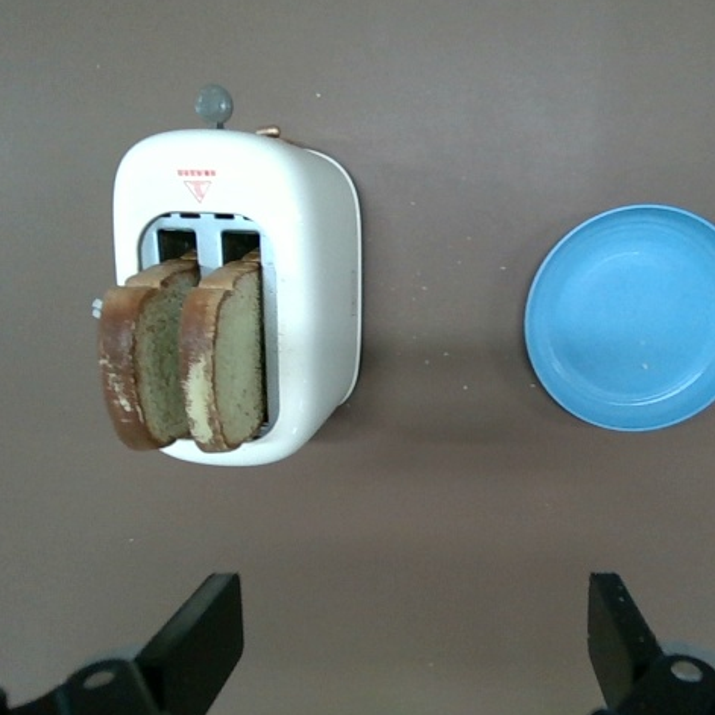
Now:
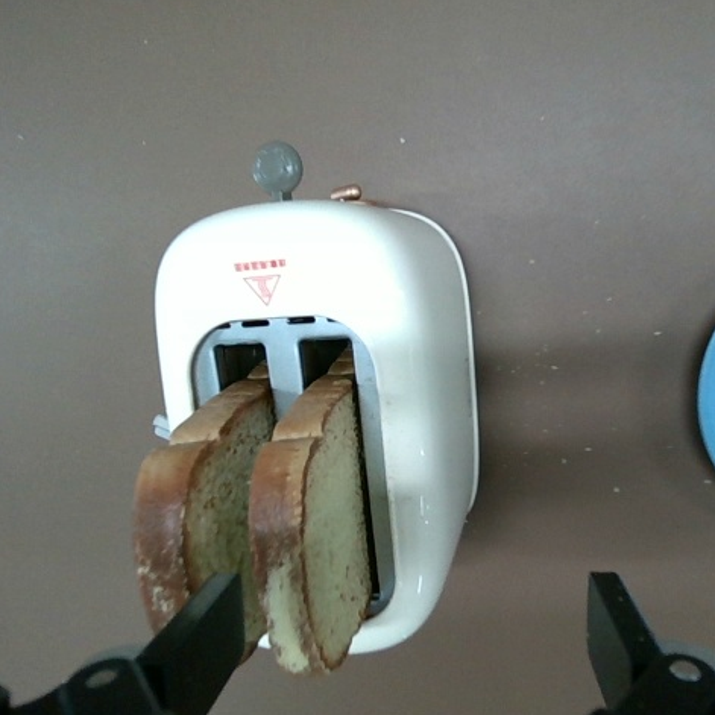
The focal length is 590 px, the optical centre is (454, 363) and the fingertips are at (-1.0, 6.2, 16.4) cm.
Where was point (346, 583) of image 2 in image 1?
[243, 401]
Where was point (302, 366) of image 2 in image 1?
[223, 251]
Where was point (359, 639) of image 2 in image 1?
[251, 453]
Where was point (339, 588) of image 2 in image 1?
[237, 399]
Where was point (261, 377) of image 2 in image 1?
[191, 258]
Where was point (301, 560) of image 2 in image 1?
[212, 361]
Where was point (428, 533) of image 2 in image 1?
[307, 376]
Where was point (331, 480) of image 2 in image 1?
[237, 324]
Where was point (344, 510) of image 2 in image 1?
[246, 351]
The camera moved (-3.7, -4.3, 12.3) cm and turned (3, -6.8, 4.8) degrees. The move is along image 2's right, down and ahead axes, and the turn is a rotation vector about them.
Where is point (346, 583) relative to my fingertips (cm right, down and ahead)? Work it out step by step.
In image 1: (243, 401)
Lens distortion: small
Without the rotation = (243, 401) rotated by (-3, 6.8, -4.8) degrees = (323, 445)
Disparity in y = 445 − 583 = -138 px
Pixels from centre = 445 − 363 = 82 px
Depth = (focal length × move down − pixels from centre × move ahead) ÷ disparity = (590 × (-4.3) − 82 × 12.3) ÷ (-138) = (-2537 − 1008.6) ÷ (-138) = -3545.6 ÷ (-138) = 25.7 cm
Right of the camera = (x − centre x) × depth ÷ focal length = (346 − 454) × 25.7 ÷ 590 = -4.7 cm
Down from the camera = (y − centre y) × depth ÷ focal length = (583 − 363) × 25.7 ÷ 590 = 9.6 cm
From the fingertips = (right, down, depth) − fingertips = (-4.7, 9.6, 25.7) − (-1.0, 6.2, 16.4) = (-3.7, 3.4, 9.3) cm
Between the fingers? no
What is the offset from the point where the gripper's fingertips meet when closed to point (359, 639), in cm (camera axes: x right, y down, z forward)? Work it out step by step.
In image 1: (251, 453)
Lens distortion: small
Without the rotation = (251, 453) rotated by (-3, 6.8, -4.8) degrees = (334, 495)
Disparity in y = 495 − 639 = -144 px
Pixels from centre = 495 − 363 = 132 px
Depth = (focal length × move down − pixels from centre × move ahead) ÷ disparity = (590 × (-4.3) − 132 × 12.3) ÷ (-144) = (-2537 − 1623.6) ÷ (-144) = -4160.6 ÷ (-144) = 28.9 cm
Right of the camera ≈ -4.7 cm
Down from the camera ≈ 13.7 cm
From the fingertips = (right, down, depth) − fingertips = (-4.7, 13.7, 28.9) − (-1.0, 6.2, 16.4) = (-3.7, 7.5, 12.5) cm
Between the fingers? no
